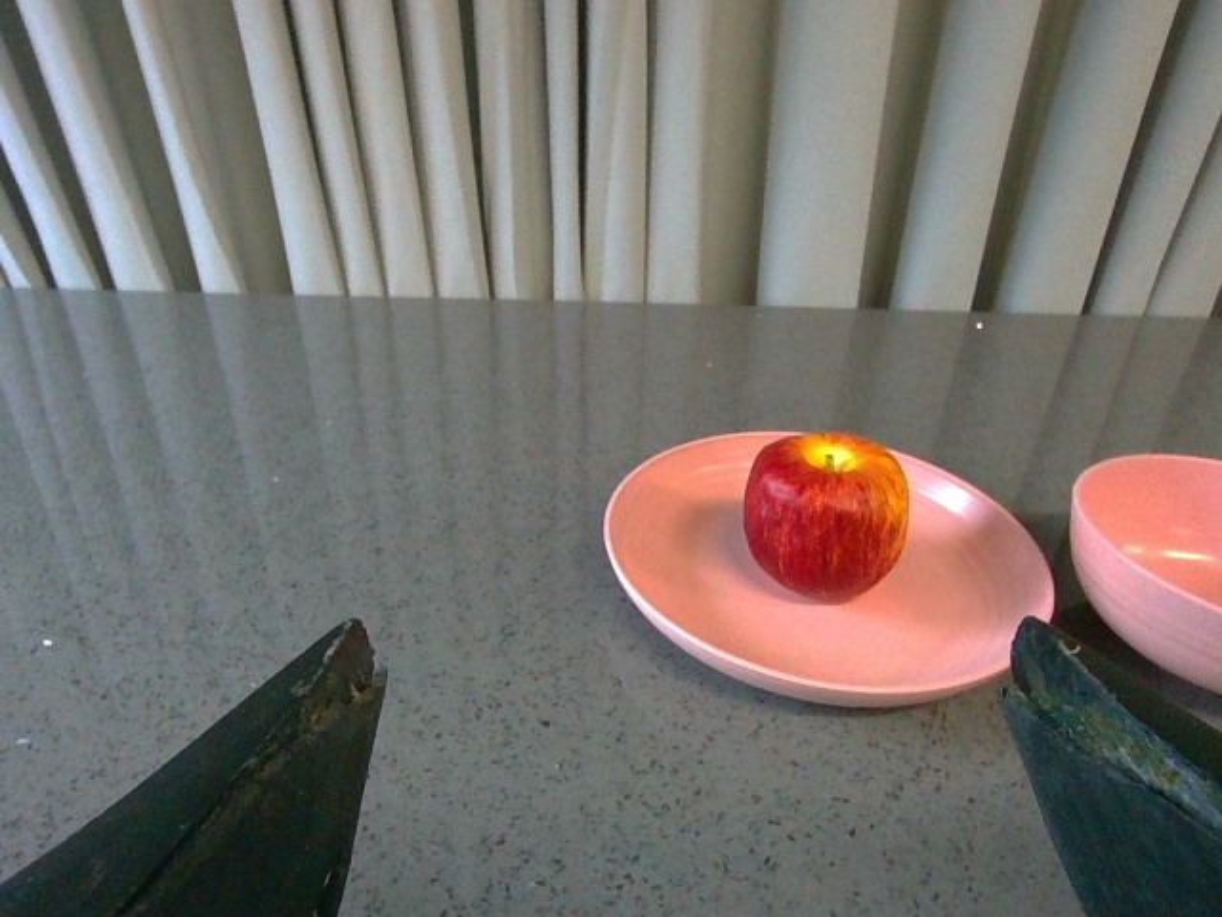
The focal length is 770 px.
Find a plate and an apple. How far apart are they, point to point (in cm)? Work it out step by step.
Plate: at (923, 639), depth: about 31.6 cm
Apple: at (825, 497), depth: about 30.2 cm
Gap across the image: about 7.4 cm
Depth gap = 31.6 - 30.2 = 1.4 cm
Distance = sqrt(gap across the image^2 + depth gap^2) = sqrt(7.4^2 + 1.4^2) = 7.5 cm
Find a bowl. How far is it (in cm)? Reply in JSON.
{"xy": [1148, 511], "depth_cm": 35.6}
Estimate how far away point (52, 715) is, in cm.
27.9
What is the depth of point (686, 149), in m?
0.655
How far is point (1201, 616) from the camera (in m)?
0.259
